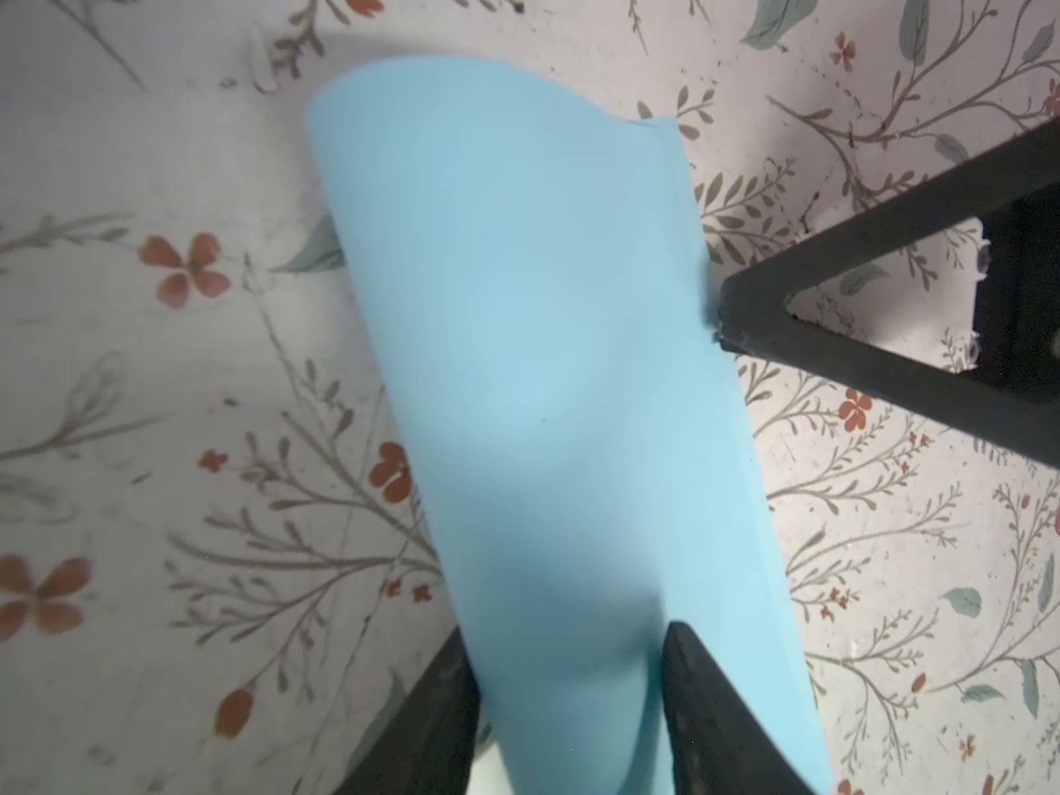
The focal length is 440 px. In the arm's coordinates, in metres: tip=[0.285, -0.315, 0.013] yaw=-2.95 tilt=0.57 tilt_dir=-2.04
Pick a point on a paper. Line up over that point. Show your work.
Paper: pixel (513, 208)
Going straight down, the gripper lands at: (548, 623)
Gap right in the picture ≈ -0.009 m
Gap up in the picture ≈ 0.088 m
Picture right, in the arm's axes = (cos(yaw), sin(yaw)) = (cos(-2.95), sin(-2.95)) = (-0.982, -0.190)
Picture up, in the arm's axes = (-sin(yaw), cos(yaw)) = (0.190, -0.982)
Move = gap right · picture right + gap up · picture up = -0.009 · (-0.982, -0.190) + 0.088 · (0.190, -0.982) = (0.026, -0.085) m
Target = tip + move = (0.285, -0.315) + (0.026, -0.085) = (0.311, -0.400) m
Distance to move = √(0.026² + (-0.085)²) = 0.089 m
Lined up already (within 0.02 m)? 0.089 ≥ 0.02, so no
